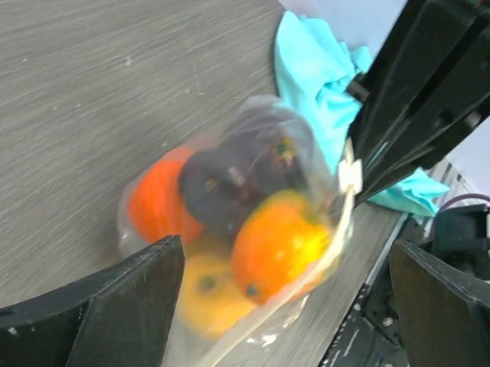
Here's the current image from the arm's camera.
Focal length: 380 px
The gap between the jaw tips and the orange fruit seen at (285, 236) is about 2.5 in.
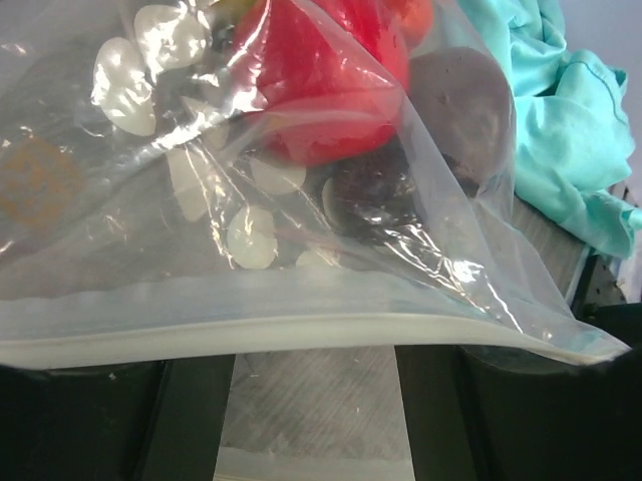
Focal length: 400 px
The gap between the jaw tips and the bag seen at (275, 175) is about 2.2 in.
